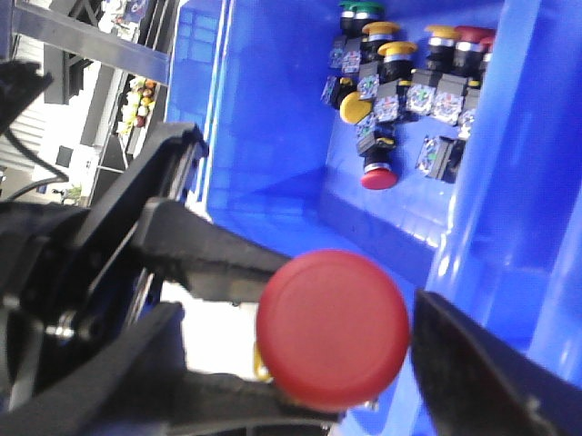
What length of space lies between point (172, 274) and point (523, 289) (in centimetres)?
14.9

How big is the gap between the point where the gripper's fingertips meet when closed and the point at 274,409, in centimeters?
3.0

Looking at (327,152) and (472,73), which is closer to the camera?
(472,73)

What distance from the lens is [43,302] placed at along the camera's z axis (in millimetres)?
134

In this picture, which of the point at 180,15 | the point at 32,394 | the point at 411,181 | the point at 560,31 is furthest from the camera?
the point at 180,15

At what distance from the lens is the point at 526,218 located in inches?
7.04

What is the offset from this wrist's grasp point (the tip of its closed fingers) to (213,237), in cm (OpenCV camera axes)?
(-3.0, -2.1, 4.2)

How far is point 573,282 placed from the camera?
13.7cm

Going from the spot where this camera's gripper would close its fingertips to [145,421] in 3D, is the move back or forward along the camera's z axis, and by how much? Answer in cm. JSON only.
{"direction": "back", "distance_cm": 2.6}

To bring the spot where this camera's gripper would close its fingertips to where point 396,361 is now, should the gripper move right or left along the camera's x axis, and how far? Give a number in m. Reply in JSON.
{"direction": "right", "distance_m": 0.021}

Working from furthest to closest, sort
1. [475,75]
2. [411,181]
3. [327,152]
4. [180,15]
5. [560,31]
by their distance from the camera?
1. [180,15]
2. [327,152]
3. [411,181]
4. [475,75]
5. [560,31]

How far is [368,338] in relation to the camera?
0.098 meters

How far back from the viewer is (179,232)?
0.517 ft

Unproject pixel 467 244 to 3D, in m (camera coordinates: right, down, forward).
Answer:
(0.070, 0.015, 0.176)

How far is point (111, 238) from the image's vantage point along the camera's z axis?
15.8 cm

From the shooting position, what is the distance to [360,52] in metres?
0.499

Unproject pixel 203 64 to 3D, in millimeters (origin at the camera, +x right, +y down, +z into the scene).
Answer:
(-176, -298, 931)

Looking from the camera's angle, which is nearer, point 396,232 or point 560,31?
point 560,31

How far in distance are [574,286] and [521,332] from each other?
0.080m

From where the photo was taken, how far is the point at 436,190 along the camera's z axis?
415mm

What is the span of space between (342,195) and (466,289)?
1.253 feet

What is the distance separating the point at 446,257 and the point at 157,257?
0.113 metres

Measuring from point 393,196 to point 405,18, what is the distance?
18.4 centimetres

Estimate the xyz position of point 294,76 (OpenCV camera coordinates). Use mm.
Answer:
(8, -165, 566)

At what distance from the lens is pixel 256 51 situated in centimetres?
54.0

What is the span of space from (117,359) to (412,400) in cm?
14.8
